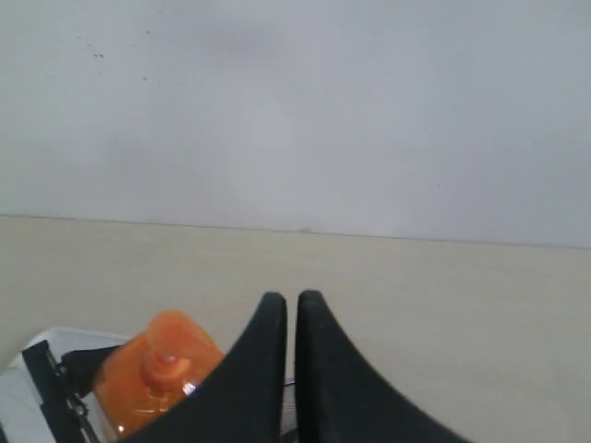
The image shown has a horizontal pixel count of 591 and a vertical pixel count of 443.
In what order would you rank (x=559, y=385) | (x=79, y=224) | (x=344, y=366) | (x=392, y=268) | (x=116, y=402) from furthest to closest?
(x=79, y=224)
(x=392, y=268)
(x=559, y=385)
(x=116, y=402)
(x=344, y=366)

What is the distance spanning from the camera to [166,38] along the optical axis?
0.62m

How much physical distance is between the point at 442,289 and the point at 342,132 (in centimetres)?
25.8

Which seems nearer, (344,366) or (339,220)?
(344,366)

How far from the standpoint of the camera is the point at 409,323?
59.1 cm

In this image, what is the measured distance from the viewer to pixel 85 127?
773 mm

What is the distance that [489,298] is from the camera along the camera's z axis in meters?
0.60

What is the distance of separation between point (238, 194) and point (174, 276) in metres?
0.17

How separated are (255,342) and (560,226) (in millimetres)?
667

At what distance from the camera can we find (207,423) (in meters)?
0.06

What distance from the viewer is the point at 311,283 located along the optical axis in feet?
2.23

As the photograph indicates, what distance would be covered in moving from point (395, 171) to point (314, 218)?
0.17m

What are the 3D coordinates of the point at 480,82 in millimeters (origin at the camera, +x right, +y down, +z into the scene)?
(221, -144, 543)

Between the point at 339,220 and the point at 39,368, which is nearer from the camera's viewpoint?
the point at 39,368

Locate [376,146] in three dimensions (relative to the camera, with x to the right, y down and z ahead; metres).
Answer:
(0.116, -0.081, 0.637)

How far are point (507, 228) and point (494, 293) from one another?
107mm

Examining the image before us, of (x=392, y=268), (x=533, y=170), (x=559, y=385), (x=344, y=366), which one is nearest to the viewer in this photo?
(x=344, y=366)

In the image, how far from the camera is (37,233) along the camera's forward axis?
92.5cm

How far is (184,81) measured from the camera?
659 mm

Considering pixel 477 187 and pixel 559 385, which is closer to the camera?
pixel 559 385

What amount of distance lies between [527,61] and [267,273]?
17.80 inches

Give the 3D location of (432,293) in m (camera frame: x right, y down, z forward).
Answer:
(0.191, 0.122, 0.628)

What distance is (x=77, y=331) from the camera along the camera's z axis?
67.4 centimetres
